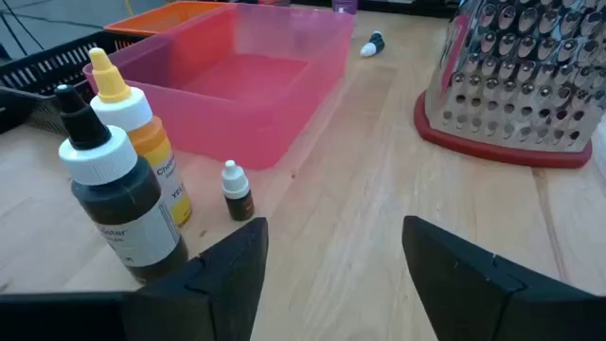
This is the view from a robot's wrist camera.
What's the distance from my viewpoint to the tiny dropper bottle at x=235, y=192, in millimetres? Answer in JSON.
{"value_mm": 207}

Quick check: how far is the tiny dropper bottle at x=235, y=192 from the yellow sauce bottle at x=143, y=142, in millimetres? Answer in JSON.
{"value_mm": 64}

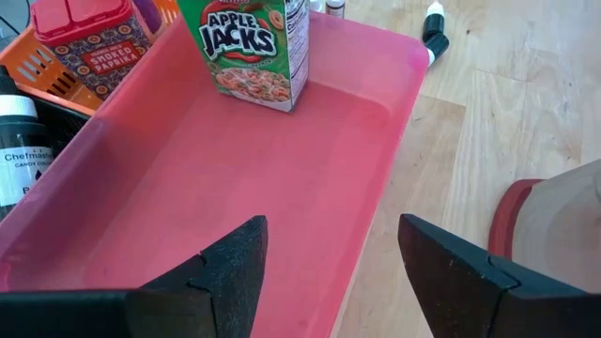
What's the distance from my viewpoint to the surface at x=51, y=238, in millimetres? Answer in JSON.
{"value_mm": 190}

Quick check: how far is the green carton at x=254, y=47 from the surface at x=205, y=213, in millimetres? Answer in JSON.
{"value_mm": 127}

